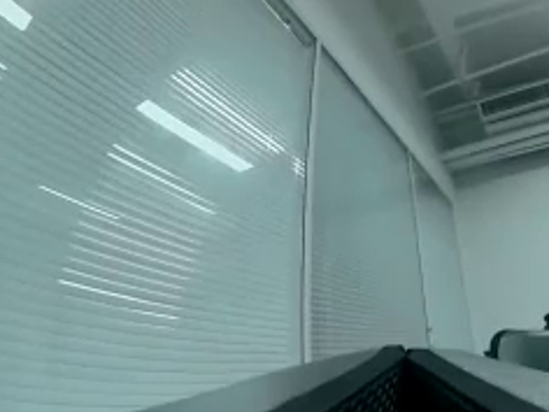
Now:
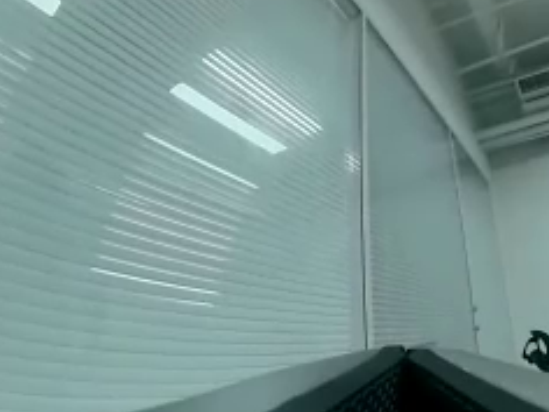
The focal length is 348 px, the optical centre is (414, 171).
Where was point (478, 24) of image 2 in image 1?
[441, 48]
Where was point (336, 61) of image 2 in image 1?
[286, 89]
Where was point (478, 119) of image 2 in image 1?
[442, 140]
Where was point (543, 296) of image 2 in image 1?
[502, 315]
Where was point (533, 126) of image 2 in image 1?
[496, 147]
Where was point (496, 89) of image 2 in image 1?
[460, 111]
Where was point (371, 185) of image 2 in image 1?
[316, 209]
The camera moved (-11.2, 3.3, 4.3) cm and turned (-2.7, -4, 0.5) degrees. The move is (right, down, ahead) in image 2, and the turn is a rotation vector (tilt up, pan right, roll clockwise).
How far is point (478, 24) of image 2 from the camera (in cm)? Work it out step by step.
Match in image 1: (441, 48)
Lens distortion: too large to triangulate
Depth ≈ 285.4 cm
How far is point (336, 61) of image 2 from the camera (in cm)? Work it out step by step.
Match in image 1: (286, 89)
Lens distortion: too large to triangulate
Depth ≈ 120.5 cm
